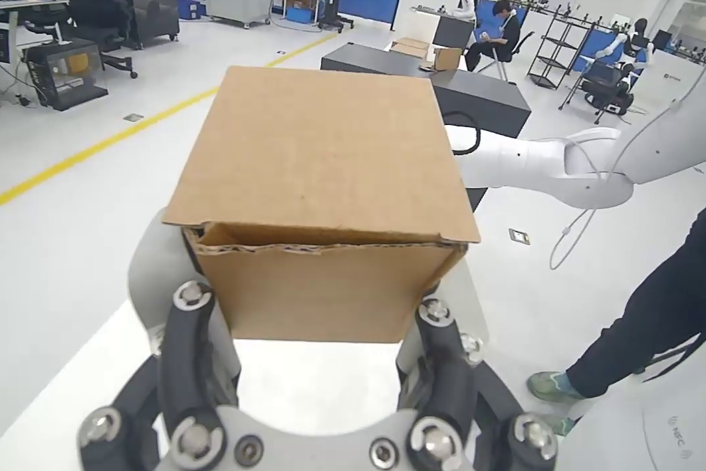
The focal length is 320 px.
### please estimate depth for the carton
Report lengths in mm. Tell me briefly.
82 mm, roughly.

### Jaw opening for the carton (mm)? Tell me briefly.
80 mm wide.

